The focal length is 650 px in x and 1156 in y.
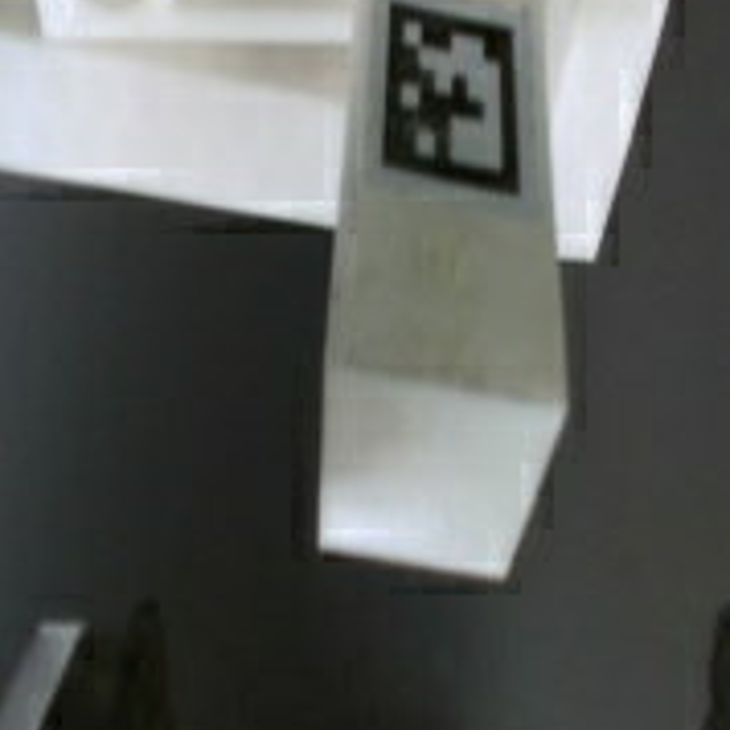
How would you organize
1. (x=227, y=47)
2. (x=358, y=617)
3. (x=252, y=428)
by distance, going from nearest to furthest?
(x=227, y=47) → (x=252, y=428) → (x=358, y=617)

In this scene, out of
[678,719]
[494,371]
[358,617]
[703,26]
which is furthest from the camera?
[678,719]

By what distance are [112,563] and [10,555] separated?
0.037m

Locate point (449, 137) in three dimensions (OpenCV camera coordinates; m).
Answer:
(0.012, -0.019, 0.095)

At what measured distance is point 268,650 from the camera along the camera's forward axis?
28.4 cm

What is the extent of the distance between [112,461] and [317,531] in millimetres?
75

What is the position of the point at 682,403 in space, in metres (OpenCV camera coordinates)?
(0.115, 0.008, 0.230)

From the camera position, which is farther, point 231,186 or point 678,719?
point 678,719

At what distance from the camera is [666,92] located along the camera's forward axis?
0.181 metres

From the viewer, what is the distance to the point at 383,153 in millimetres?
92

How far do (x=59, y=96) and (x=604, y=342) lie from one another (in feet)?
0.551

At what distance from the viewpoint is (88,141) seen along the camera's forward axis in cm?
15.1

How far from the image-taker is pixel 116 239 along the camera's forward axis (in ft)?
0.650

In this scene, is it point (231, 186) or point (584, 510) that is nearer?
point (231, 186)

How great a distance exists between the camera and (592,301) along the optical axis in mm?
211

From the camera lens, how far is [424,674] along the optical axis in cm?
29.5

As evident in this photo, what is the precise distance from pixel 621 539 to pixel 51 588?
227 mm

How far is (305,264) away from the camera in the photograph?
0.203m

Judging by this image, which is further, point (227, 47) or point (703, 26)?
point (703, 26)

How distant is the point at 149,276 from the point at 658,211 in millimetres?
158

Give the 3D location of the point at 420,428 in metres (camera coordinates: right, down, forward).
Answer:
(0.007, 0.005, 0.086)

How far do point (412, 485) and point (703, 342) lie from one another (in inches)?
6.56

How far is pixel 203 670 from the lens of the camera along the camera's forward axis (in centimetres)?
28.9
